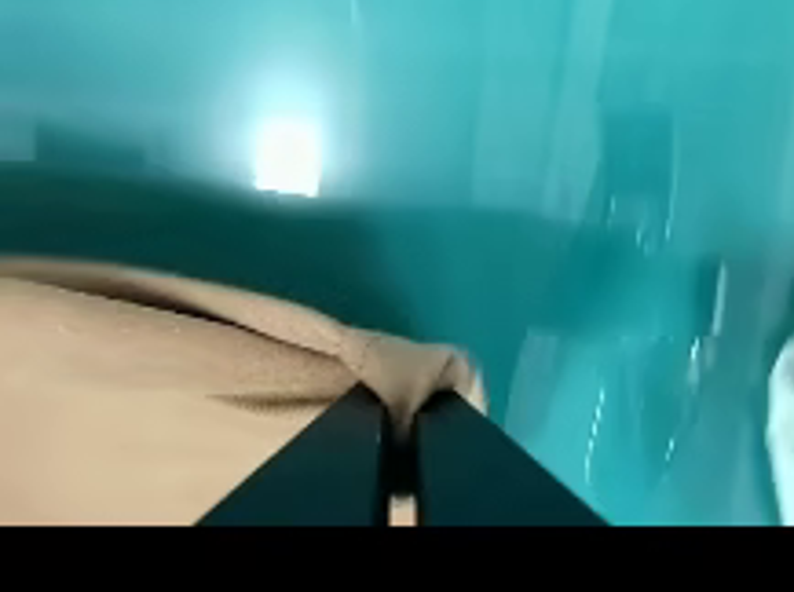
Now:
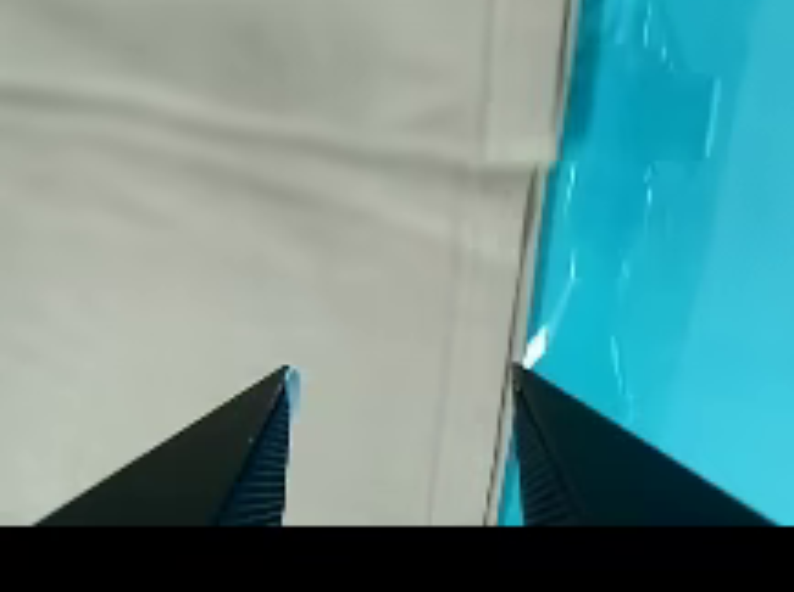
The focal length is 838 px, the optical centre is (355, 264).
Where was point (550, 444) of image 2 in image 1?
on the gripper
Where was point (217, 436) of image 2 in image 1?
on the gripper
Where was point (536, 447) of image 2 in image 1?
on the gripper
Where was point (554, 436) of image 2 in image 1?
on the gripper
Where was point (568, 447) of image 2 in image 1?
on the gripper
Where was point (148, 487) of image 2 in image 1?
on the gripper
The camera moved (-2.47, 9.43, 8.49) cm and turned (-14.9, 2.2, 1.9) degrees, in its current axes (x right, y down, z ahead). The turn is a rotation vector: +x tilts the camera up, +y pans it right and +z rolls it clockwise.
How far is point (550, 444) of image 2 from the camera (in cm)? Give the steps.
Match in image 1: it moves with the camera, so can't triangulate
Depth ≈ 14.4 cm
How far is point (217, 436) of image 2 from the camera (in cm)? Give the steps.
Match in image 1: it moves with the camera, so can't triangulate
Depth ≈ 13.0 cm
